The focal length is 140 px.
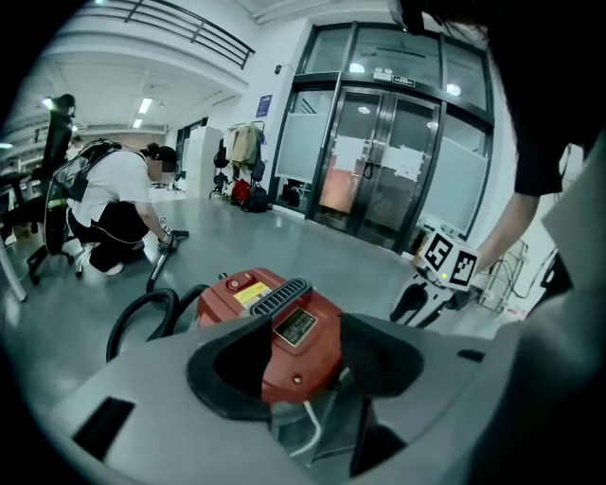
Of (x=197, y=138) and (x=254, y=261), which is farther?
(x=197, y=138)

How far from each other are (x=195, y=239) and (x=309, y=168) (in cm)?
209.0

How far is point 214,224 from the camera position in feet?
5.08

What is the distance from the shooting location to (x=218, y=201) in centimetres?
262.3

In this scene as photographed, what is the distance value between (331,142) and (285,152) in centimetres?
92.7

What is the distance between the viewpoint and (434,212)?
5.437 feet

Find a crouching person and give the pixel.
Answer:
(105,209)

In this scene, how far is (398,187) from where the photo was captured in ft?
6.01

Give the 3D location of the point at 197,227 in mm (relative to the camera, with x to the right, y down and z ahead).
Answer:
(-1192, -171, 1345)

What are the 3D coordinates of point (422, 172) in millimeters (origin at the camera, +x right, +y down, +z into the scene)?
(1681, -1019, 1600)

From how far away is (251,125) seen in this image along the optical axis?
1.92 m

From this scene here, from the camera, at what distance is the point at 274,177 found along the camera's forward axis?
2.69 meters

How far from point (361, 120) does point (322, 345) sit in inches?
107.11

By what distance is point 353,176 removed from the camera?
81.82 inches

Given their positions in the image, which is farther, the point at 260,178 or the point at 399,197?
the point at 260,178

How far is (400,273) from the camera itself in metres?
1.47

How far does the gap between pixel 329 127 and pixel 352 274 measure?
2285 millimetres
